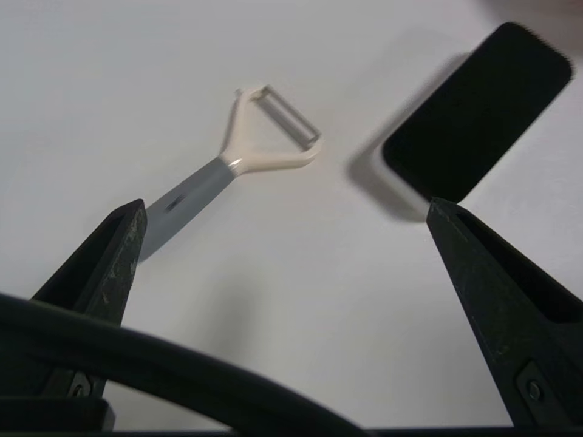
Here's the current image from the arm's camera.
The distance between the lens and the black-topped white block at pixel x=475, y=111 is 241mm.
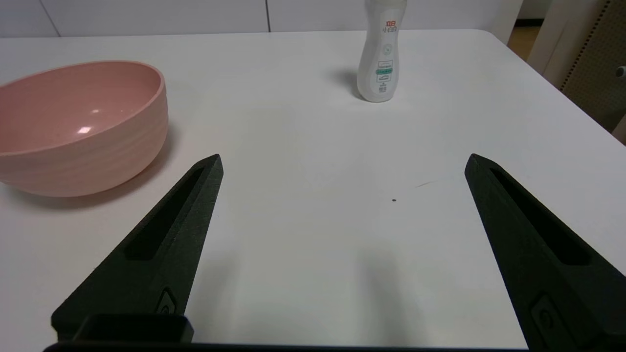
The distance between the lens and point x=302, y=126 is 345mm.
